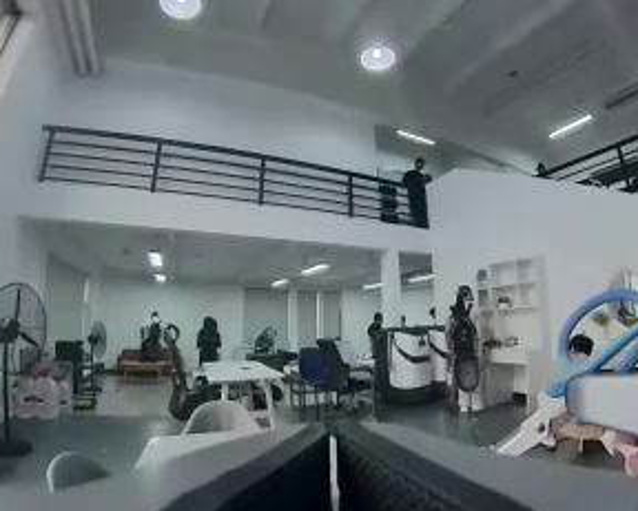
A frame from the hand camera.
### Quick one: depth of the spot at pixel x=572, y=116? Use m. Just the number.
6.05

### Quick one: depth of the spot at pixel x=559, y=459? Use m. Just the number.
1.91

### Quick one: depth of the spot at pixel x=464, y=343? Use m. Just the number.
3.34

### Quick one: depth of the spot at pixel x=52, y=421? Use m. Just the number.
2.79

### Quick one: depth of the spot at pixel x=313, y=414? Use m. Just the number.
3.77

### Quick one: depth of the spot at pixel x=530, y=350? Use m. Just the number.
3.30

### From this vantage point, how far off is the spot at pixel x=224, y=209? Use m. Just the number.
4.09

